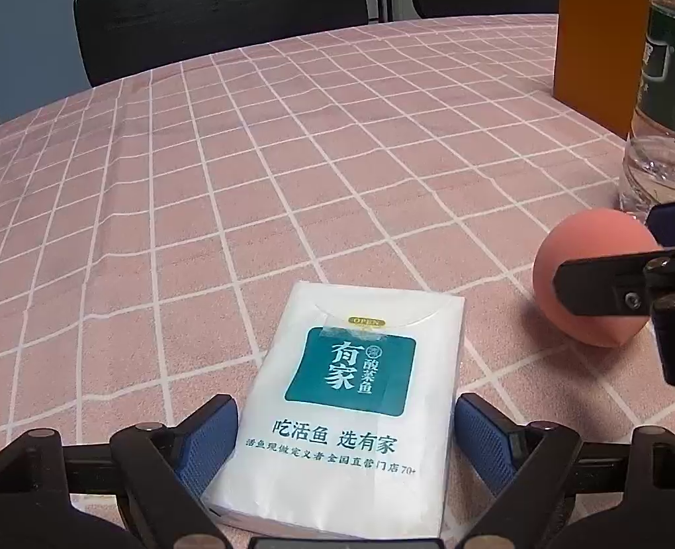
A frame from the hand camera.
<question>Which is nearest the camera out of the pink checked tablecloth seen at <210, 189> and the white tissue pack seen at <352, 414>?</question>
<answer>the white tissue pack</answer>
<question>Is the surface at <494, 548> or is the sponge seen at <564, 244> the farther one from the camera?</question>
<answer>the sponge seen at <564, 244></answer>
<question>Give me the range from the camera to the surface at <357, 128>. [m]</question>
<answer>around 0.350 meters</answer>
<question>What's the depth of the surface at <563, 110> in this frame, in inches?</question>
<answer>around 14.1 inches</answer>
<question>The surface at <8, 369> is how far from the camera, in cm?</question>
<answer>around 19.7 centimeters</answer>
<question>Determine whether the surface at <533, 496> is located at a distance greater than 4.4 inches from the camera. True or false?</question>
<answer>false</answer>
